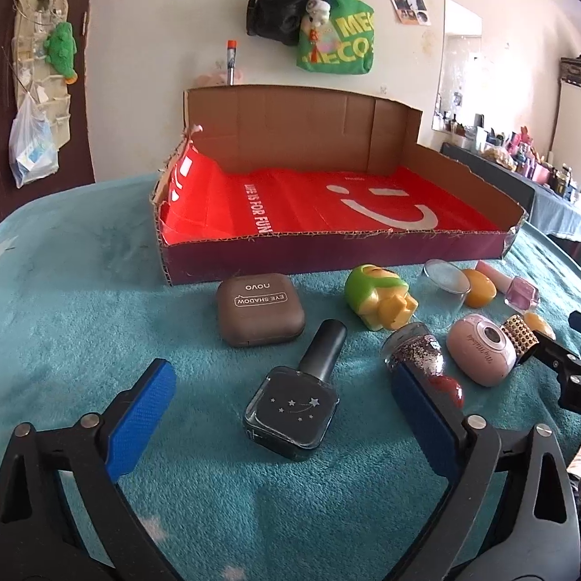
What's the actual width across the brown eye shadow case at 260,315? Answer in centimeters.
Just about 4.7 centimeters.
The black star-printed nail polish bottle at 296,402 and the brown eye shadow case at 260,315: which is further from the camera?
My answer is the brown eye shadow case.
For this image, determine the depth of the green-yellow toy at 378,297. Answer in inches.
The depth is 5.9 inches.
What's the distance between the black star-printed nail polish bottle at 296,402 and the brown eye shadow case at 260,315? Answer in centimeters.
Around 5.5 centimeters, point to point.
